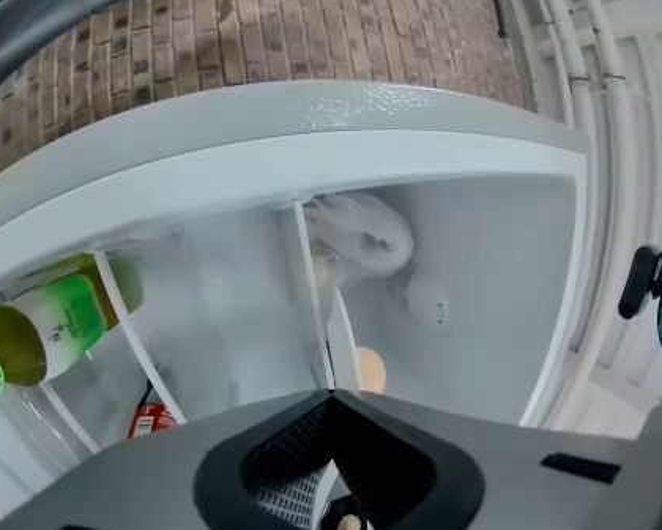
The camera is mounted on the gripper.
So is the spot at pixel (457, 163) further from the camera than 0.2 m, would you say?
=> No
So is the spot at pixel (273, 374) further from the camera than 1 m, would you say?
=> No
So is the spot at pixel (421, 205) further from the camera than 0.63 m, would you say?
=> No
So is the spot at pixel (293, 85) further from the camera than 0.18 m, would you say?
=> No
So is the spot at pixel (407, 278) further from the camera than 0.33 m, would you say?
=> Yes
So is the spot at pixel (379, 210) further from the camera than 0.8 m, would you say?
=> No
